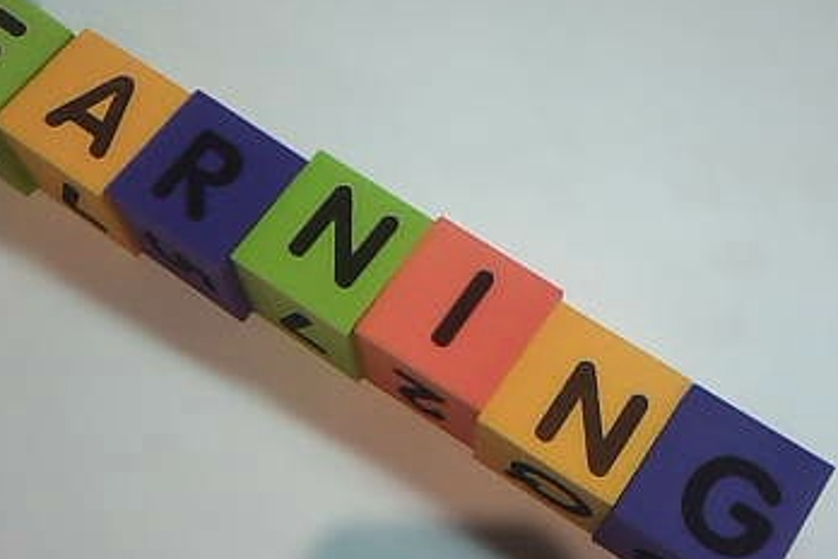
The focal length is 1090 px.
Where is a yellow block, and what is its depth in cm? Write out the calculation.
Pixel: (586, 403)
Endpoints: (528, 488), (625, 341)
Span in the image = sqrt((625 - 528)^2 + (488 - 341)^2) = 176 px
Real span ≈ 6.0 cm
Depth = focal length * real span / span in the image = 1090 * 6.0 / 176 = 37.2 cm
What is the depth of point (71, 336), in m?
0.414
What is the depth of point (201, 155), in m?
0.381
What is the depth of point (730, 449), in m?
0.343
